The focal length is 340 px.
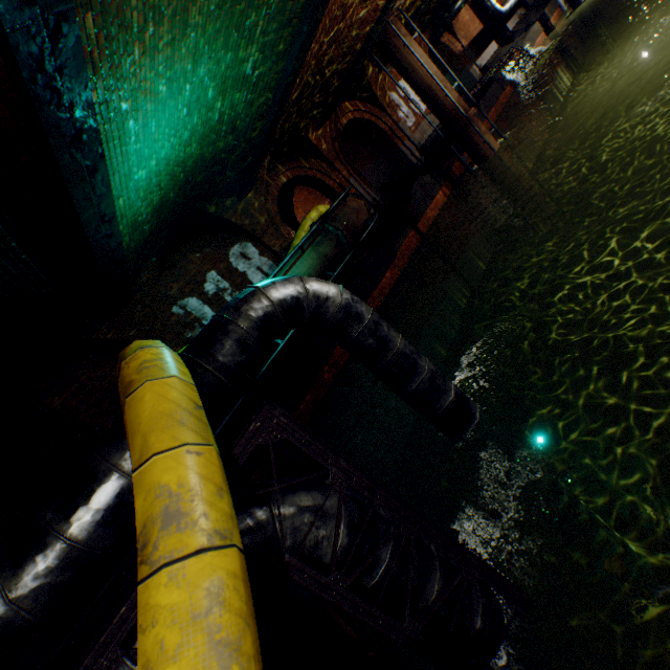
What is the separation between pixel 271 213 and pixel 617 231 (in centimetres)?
1152

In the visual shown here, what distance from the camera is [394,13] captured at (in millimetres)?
11180

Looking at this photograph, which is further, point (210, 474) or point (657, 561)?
point (657, 561)

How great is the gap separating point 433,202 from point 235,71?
942cm

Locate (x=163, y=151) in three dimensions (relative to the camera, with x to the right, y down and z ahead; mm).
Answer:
(-2982, -3201, 5836)

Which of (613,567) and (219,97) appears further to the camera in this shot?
(219,97)

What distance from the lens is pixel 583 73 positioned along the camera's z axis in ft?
73.2

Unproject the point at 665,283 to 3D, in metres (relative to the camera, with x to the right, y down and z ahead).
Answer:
(8.28, -1.30, 8.40)

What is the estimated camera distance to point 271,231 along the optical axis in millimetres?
11938

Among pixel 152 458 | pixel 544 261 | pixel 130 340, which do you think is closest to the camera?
pixel 152 458

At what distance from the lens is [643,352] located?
748 centimetres

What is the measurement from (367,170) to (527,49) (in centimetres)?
1224

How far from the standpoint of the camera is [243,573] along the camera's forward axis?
143cm

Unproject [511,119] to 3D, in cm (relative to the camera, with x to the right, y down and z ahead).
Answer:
(923, -1126, 1753)

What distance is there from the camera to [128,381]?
2.03 metres

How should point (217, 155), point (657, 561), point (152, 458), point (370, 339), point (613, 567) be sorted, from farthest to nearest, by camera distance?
point (217, 155) > point (657, 561) > point (370, 339) > point (613, 567) > point (152, 458)

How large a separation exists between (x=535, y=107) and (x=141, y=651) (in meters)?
26.4

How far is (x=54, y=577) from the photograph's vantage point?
7.54 ft

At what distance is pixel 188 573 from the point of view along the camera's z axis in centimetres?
129

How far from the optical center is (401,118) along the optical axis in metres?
17.0

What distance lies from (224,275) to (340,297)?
8.39 meters

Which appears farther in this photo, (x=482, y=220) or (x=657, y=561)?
(x=482, y=220)

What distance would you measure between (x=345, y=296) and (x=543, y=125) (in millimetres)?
23010
